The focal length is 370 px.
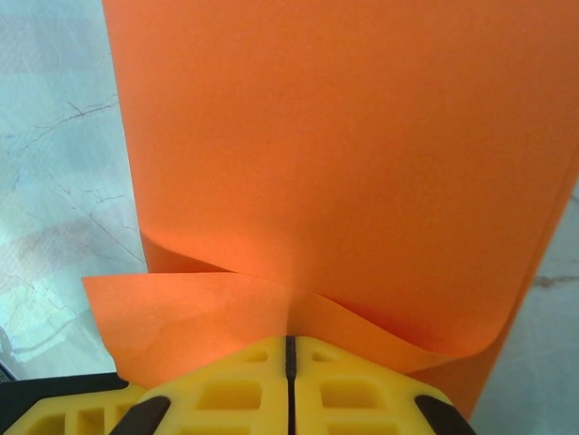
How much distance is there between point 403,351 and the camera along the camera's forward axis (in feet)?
0.244

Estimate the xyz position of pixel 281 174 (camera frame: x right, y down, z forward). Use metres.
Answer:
(-0.002, -0.009, 0.077)

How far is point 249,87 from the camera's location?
2.88 inches

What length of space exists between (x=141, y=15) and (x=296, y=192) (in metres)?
0.053

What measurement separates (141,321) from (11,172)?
0.107 metres

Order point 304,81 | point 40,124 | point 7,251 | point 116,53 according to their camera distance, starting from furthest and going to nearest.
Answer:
point 7,251 > point 40,124 > point 116,53 > point 304,81

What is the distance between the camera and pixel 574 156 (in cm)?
4.8

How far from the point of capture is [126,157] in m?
0.108

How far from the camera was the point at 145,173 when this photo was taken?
103mm

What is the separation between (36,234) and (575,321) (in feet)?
0.679

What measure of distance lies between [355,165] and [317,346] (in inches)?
1.63

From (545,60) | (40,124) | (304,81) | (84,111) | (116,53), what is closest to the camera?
(545,60)

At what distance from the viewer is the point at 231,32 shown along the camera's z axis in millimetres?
71

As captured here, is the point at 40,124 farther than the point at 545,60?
Yes

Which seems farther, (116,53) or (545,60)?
(116,53)

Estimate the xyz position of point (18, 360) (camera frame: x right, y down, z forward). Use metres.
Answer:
(-0.234, 0.123, 0.313)

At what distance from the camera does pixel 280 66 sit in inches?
2.67

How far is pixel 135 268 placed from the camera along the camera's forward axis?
13.0 cm

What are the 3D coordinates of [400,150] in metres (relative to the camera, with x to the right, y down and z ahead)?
(0.018, -0.011, 0.061)

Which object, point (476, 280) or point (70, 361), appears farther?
point (70, 361)

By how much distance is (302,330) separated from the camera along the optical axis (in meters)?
0.089

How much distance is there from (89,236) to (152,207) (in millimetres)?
54
